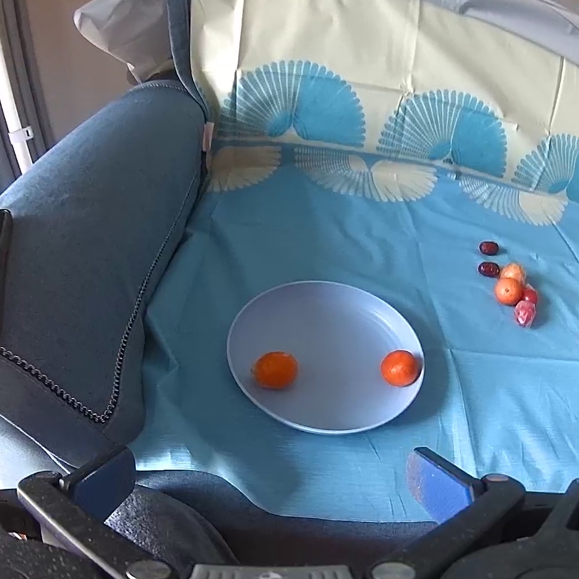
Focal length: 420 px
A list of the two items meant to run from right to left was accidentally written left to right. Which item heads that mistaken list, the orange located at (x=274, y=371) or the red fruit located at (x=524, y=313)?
the orange

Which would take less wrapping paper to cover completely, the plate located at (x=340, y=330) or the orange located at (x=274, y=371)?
the orange

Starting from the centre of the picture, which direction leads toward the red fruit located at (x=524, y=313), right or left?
right

